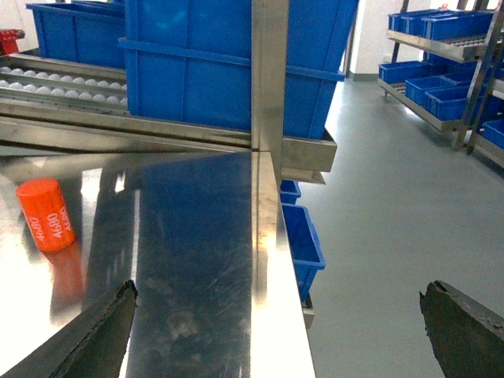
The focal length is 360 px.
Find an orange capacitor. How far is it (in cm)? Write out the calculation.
Position in the image: (41, 199)
Opposite edges: (34, 180), (60, 248)
Apparent span = √((60 − 34)² + (248 − 180)²) = 73 px
True span ≈ 9.2 cm
Depth = focal length × true span / apparent span = 360 × 9.2 / 73 = 45.4 cm
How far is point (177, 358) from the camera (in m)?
0.318
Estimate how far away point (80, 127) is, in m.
0.762
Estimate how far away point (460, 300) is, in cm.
8.5
